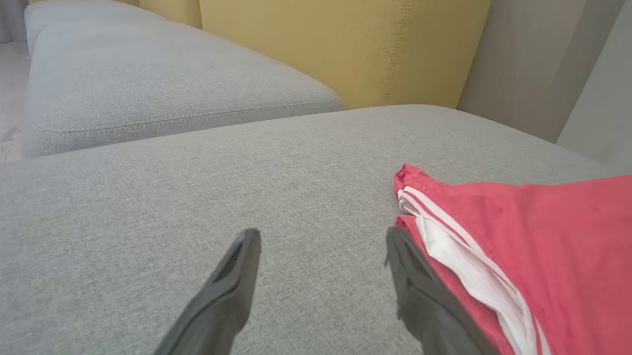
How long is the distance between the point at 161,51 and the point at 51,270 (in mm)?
679

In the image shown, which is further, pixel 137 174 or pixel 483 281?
pixel 137 174

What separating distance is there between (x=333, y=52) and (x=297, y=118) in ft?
1.320

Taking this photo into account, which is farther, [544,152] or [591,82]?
[591,82]

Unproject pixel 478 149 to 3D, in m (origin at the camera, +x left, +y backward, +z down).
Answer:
(-0.185, -0.362, -0.032)

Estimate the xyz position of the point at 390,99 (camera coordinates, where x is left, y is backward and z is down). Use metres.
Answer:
(-0.159, -0.699, -0.167)

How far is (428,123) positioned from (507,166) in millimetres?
134

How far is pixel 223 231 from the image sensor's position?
19.0 cm

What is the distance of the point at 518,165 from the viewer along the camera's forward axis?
1.097 ft

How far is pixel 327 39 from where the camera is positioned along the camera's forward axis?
0.778 metres

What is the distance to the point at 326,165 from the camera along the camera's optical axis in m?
0.278

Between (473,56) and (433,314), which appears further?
(473,56)

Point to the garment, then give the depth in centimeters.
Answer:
(589, 269), 17.2 centimeters

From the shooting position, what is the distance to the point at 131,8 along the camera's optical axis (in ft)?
5.496

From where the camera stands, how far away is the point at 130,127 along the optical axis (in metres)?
0.462

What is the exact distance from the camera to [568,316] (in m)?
0.146

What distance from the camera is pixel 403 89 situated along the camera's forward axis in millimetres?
699

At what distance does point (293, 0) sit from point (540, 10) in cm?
56.7
